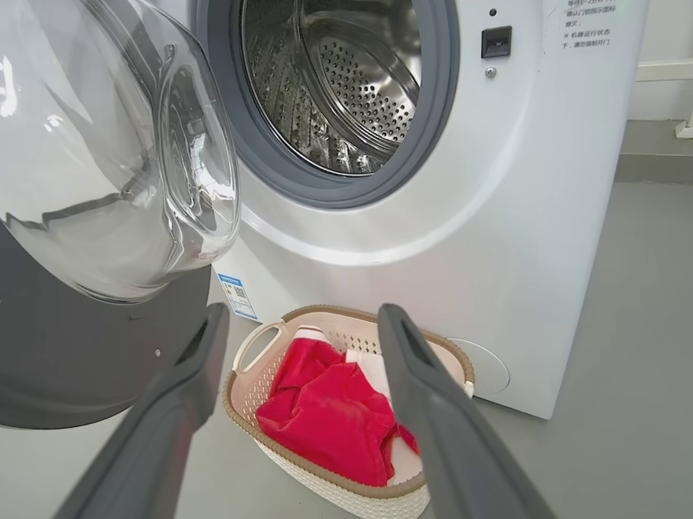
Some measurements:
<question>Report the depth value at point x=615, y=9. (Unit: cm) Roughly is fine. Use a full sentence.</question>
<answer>Measured from the camera, point x=615, y=9 is 26 centimetres away.</answer>
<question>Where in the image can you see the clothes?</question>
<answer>x=329, y=414</answer>
